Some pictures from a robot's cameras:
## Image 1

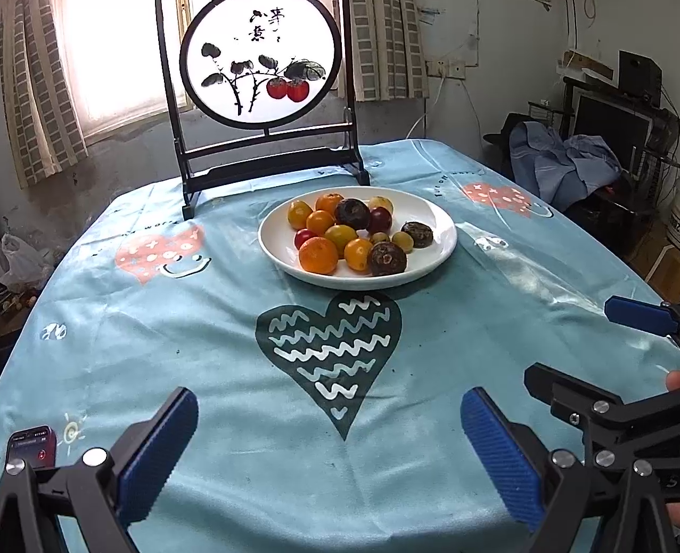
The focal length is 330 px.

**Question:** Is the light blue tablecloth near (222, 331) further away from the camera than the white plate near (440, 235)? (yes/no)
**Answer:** no

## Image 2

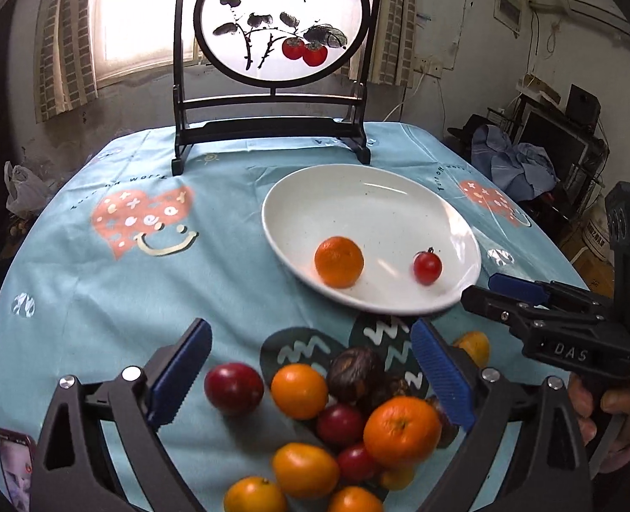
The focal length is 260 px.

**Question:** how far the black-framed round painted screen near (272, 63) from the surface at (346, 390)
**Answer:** 19 inches

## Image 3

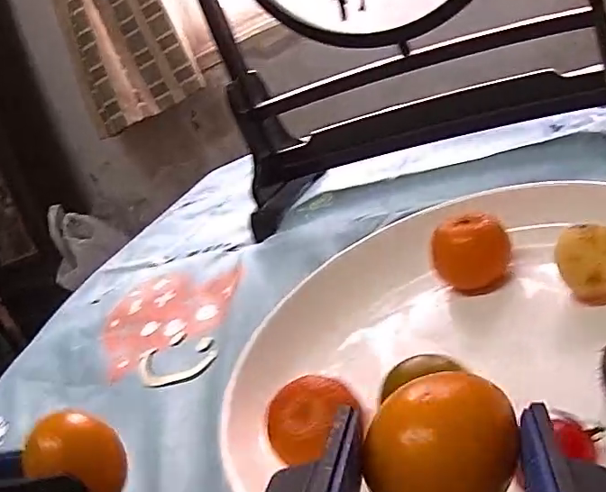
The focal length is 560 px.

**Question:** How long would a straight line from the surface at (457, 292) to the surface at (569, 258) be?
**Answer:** 3 inches

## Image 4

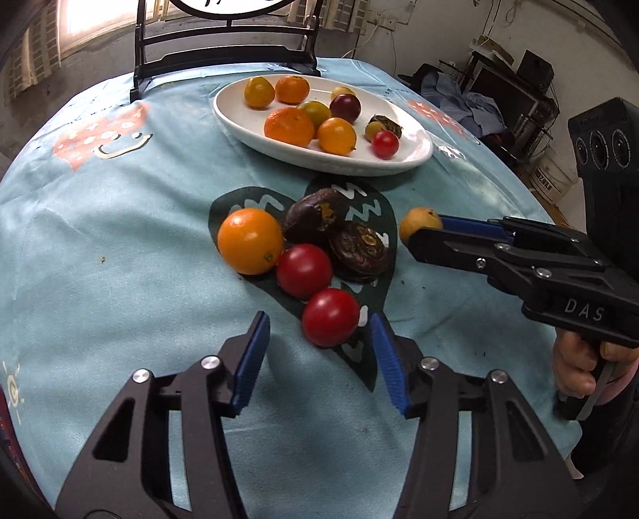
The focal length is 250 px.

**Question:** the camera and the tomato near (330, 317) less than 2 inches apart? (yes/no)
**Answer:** no

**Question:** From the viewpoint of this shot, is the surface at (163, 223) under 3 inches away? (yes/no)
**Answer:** no

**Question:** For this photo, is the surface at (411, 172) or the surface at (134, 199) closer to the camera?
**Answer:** the surface at (134, 199)

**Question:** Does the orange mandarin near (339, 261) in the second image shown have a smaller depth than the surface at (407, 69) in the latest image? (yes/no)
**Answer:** yes

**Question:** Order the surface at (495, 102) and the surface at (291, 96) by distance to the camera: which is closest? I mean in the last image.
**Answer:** the surface at (291, 96)

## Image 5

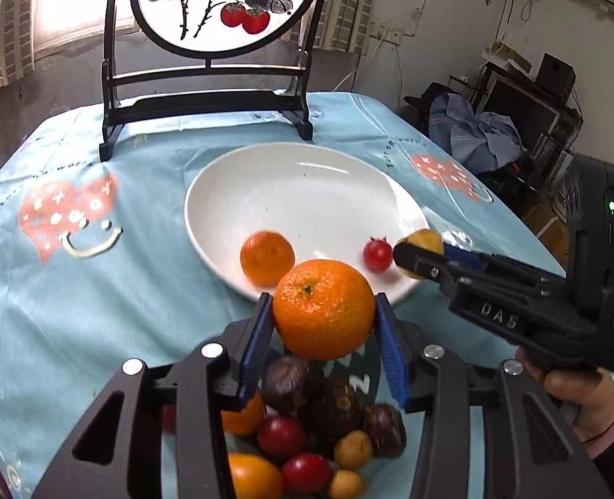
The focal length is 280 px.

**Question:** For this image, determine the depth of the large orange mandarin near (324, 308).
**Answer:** 4 inches

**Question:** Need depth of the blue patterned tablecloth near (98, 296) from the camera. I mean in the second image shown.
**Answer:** 8 inches

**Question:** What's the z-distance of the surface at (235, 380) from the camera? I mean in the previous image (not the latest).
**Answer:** 3 inches

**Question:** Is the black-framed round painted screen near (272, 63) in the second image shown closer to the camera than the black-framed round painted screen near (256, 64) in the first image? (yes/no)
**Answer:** yes

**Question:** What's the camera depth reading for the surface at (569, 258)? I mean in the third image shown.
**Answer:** 10 inches

